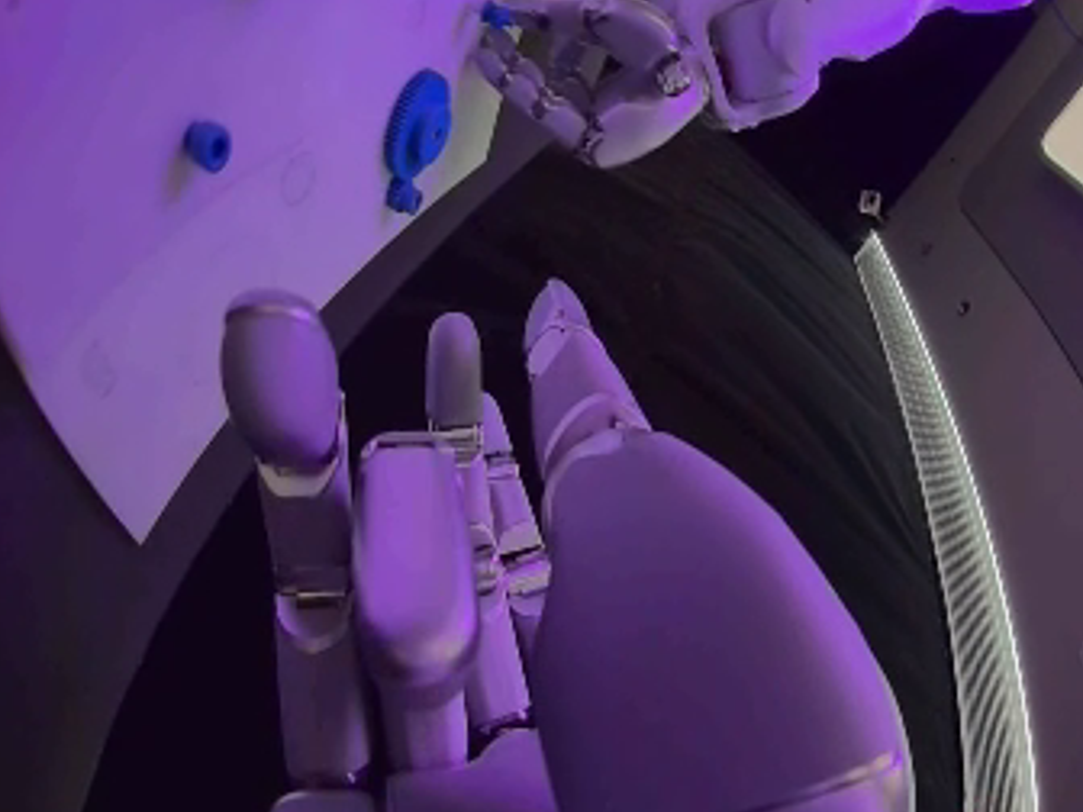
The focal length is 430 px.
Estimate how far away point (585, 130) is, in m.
0.261
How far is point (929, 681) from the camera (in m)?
1.147
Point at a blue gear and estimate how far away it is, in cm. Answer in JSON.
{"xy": [420, 124], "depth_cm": 22.3}
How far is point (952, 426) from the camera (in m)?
1.603
